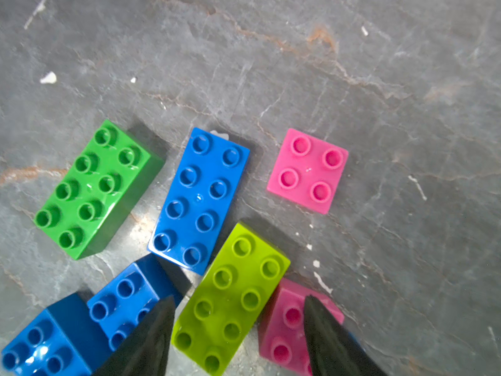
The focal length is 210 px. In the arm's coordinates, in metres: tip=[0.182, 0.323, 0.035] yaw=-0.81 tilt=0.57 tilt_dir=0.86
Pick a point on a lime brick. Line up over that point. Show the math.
Lime brick: at (228, 286)
Going straight down, the gripper lands at: (242, 301)
Offset right in the image ~ -0.007 m
Offset up in the image ~ 0.008 m
Image right, in the arm's axes = (cos(yaw), sin(yaw)) = (cos(-0.81), sin(-0.81)) = (0.689, -0.724)
Image up, in the arm's axes = (-sin(yaw), cos(yaw)) = (0.724, 0.689)
Move = offset right * image right + offset up * image up = -0.007 * (0.689, -0.724) + 0.008 * (0.724, 0.689) = (0.001, 0.011) m
Target = tip + move = (0.182, 0.323) + (0.001, 0.011) = (0.183, 0.334) m
Distance to move = sqrt(0.001**2 + 0.011**2) = 0.011 m
Already lined up (within 0.02 m)? 0.011 < 0.02, so yes
